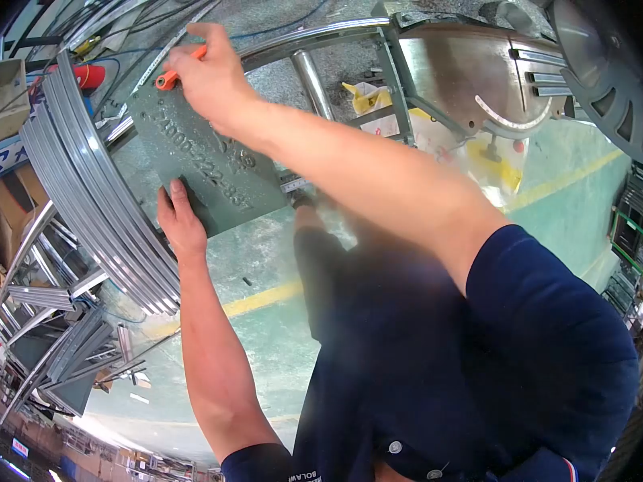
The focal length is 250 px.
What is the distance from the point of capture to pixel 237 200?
0.351m

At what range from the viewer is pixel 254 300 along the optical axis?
145.6 centimetres

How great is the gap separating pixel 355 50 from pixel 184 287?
481mm

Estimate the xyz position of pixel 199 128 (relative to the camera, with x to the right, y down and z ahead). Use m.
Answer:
(-0.167, -0.159, 0.288)

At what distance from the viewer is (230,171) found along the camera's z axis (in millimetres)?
330

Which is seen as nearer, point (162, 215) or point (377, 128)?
point (162, 215)

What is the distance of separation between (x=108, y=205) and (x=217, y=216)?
9.41 inches

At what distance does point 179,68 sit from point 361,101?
0.292m

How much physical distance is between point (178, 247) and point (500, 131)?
2.245ft

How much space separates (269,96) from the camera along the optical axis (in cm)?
92.3

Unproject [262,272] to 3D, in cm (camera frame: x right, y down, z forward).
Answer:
(-33.7, 18.0, 137.7)

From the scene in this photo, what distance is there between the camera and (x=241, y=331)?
1.570 meters

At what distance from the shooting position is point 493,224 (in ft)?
0.661

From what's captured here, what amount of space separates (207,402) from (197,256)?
0.214 meters

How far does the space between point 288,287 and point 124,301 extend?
1218mm

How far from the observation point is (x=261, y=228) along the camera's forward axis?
4.130ft

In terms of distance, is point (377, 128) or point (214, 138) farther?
point (377, 128)

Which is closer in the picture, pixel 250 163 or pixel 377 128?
pixel 250 163

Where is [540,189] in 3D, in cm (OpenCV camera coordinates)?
(188.2, -46.3, 145.1)

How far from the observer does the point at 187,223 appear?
32.5 cm

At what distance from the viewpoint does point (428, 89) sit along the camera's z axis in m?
0.357
